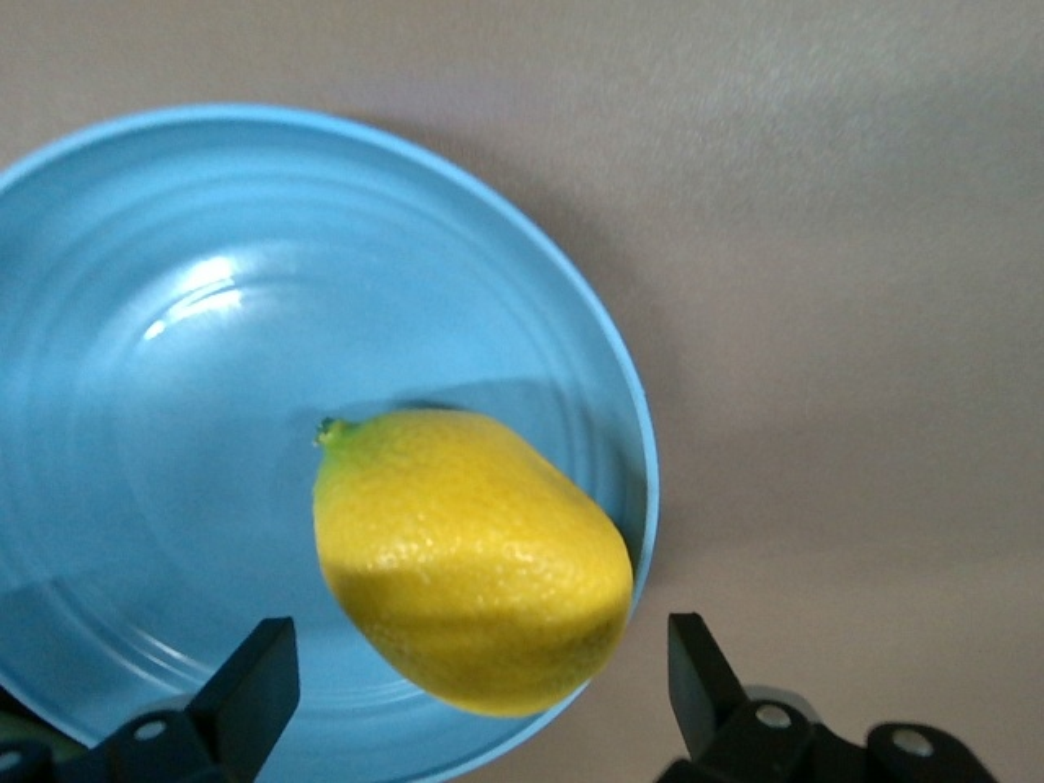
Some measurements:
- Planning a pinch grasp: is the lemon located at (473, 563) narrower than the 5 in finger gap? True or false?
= True
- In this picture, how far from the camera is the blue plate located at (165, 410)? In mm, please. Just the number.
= 174
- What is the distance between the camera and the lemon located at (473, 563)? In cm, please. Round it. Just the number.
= 13
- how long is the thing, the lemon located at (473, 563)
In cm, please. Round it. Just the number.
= 9
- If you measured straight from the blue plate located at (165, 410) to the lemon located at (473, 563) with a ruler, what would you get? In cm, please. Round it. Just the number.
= 10
